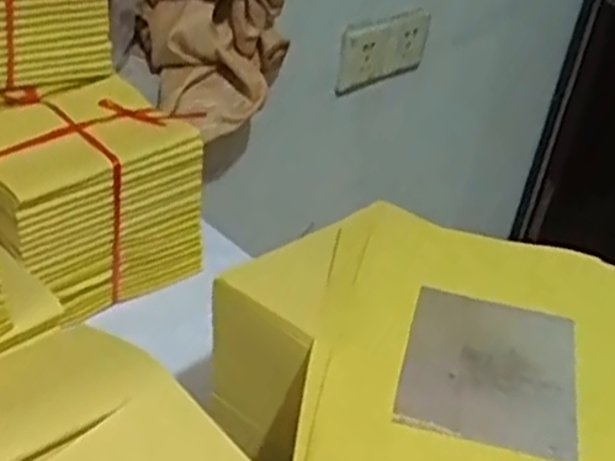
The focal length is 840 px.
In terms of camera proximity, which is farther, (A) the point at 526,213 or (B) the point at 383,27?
(A) the point at 526,213

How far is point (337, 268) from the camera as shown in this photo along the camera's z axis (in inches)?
19.14

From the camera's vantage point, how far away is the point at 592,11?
4.559 ft

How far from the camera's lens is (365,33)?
109.9 cm

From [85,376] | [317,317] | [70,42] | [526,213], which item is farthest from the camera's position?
[526,213]

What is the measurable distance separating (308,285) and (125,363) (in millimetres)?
132

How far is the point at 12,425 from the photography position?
49.2 cm

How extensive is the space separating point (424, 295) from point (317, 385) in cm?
10.0

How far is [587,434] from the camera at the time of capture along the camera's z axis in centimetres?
39.4

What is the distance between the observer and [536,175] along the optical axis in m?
1.638

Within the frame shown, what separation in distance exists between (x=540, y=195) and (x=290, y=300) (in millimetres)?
1321

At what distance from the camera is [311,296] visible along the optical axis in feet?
1.511

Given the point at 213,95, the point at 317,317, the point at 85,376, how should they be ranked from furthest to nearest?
the point at 213,95 → the point at 85,376 → the point at 317,317

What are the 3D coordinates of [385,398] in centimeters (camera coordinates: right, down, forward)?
(3.7, 8.1, 40.9)

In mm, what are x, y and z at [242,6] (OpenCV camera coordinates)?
(-71, -243, 913)

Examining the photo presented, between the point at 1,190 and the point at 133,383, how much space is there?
0.182m

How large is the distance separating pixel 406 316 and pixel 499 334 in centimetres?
5.4

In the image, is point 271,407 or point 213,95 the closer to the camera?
point 271,407

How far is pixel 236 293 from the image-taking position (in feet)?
1.545

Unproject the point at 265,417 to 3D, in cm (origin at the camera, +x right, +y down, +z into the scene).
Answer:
(-2.5, 10.9, 49.3)

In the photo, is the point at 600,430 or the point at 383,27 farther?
the point at 383,27

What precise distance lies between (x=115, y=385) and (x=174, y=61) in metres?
0.516

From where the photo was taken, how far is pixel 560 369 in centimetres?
44.6
